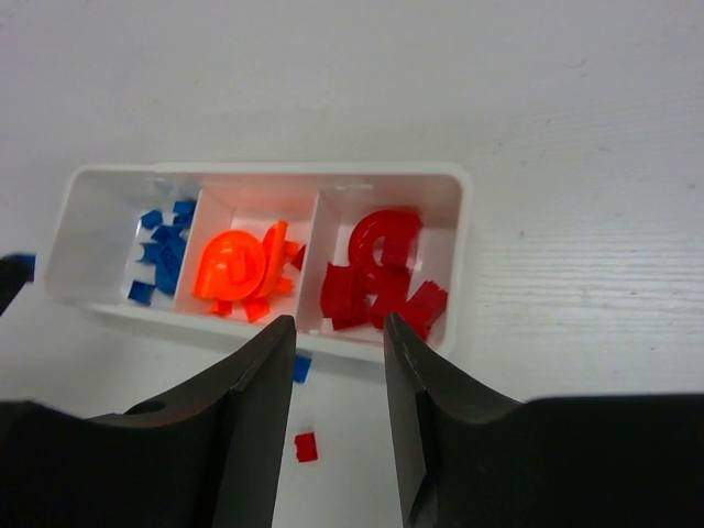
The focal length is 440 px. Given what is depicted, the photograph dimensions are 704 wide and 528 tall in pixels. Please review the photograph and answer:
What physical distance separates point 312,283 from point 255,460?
0.169 m

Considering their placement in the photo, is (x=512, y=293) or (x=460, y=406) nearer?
(x=460, y=406)

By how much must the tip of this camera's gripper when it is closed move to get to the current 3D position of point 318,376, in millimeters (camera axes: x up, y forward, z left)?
(-49, 123, 17)

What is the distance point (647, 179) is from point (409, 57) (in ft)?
0.562

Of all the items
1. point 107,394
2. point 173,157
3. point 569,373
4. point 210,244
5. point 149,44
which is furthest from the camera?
point 149,44

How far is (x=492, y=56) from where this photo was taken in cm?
28.2

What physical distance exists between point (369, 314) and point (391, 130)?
13.0 centimetres

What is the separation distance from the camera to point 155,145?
373mm

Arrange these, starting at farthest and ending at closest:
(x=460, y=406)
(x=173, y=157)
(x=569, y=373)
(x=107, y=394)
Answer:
(x=173, y=157) > (x=107, y=394) > (x=569, y=373) > (x=460, y=406)

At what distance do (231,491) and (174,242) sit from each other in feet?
0.877

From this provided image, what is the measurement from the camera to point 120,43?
1.398ft

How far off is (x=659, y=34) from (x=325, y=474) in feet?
1.058

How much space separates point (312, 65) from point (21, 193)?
12.67 inches

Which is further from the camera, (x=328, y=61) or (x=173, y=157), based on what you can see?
(x=173, y=157)

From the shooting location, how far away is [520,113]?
26.6cm

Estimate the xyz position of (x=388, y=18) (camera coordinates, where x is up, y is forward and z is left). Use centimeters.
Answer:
(18.4, 31.8, -2.6)

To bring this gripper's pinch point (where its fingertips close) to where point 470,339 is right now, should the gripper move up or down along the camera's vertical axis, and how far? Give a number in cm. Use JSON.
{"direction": "down", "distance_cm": 2.2}

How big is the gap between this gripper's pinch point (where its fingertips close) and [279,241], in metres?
0.123

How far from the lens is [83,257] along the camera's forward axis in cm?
31.7

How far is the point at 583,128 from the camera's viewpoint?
0.824ft

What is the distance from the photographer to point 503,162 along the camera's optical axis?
263 mm

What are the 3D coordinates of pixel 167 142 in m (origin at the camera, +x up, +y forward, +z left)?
(0.106, 0.369, 0.159)

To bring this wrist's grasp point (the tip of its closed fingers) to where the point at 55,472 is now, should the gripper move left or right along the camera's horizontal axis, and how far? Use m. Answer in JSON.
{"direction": "left", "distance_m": 0.020}

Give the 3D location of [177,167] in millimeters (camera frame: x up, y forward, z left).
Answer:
(62, 270, 110)

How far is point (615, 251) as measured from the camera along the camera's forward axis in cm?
23.0

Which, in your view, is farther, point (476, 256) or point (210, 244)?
point (210, 244)

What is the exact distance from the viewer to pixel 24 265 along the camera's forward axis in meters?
0.222
